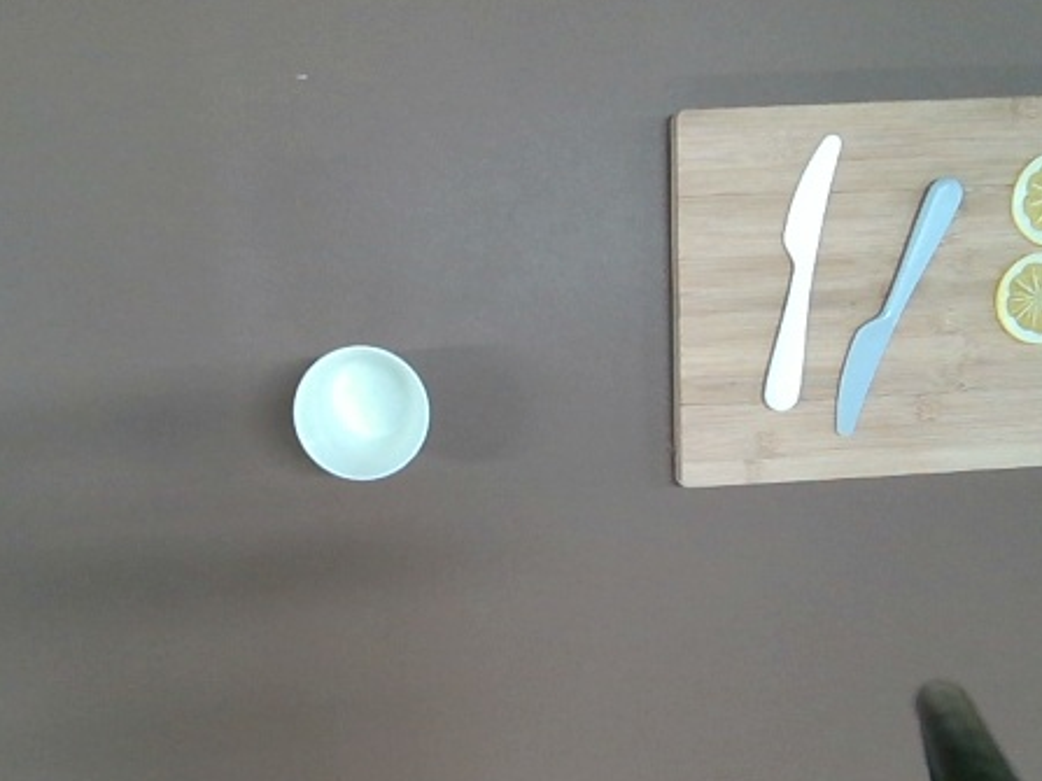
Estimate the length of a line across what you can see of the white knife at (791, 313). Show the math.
Actual size ≈ 17.0 cm
Edges: (776, 409), (820, 140)
Apparent size = √((820 − 776)² + (409 − 140)²) = 273 px
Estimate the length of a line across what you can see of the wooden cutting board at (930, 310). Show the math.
Actual size ≈ 23.5 cm
Edges: (923, 103), (936, 469)
Apparent size = √((936 − 923)² + (469 − 103)²) = 366 px
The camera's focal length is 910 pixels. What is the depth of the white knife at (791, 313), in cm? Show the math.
Distance from the camera = focal length × actual size ÷ apparent size = 910 × 17.0 ÷ 273 = 56.7 cm
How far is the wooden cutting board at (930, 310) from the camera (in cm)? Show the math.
Distance from the camera = focal length × actual size ÷ apparent size = 910 × 23.5 ÷ 366 = 58.4 cm
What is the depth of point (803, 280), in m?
0.573
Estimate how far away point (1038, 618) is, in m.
0.641
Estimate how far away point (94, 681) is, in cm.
61.2
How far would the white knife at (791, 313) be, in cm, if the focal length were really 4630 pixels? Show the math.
Distance from the camera = focal length × actual size ÷ apparent size = 4630 × 17.0 ÷ 273 = 288.3 cm
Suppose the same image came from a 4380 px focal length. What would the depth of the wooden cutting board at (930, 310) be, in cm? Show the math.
Distance from the camera = focal length × actual size ÷ apparent size = 4380 × 23.5 ÷ 366 = 281.2 cm
